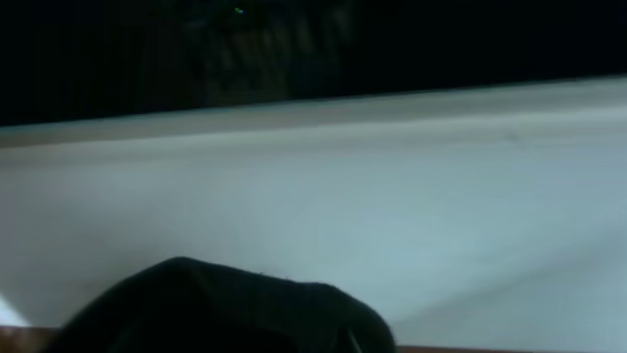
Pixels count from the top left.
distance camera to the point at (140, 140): 49 cm.
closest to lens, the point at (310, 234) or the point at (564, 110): The point at (564, 110).
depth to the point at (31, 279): 70 cm.
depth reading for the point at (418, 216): 48 cm.
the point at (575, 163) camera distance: 41 cm.
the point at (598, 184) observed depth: 42 cm.
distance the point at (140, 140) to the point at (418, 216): 32 cm.
